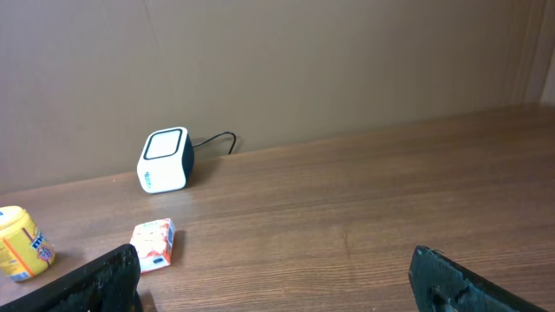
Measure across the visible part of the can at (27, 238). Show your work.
Physical size ~ 8.9 cm
Endpoints: (27, 213), (27, 278)
Apparent size = 278 - 213 = 65 px
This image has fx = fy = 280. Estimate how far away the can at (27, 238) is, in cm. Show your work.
Depth = focal length * physical size / apparent size = 280 * 8.9 / 65 = 38.3 cm
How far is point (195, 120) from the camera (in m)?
0.630
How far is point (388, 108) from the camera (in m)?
0.617
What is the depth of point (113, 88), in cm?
59.8
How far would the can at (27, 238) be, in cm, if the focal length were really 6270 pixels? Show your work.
Depth = focal length * physical size / apparent size = 6270 * 8.9 / 65 = 858.5 cm
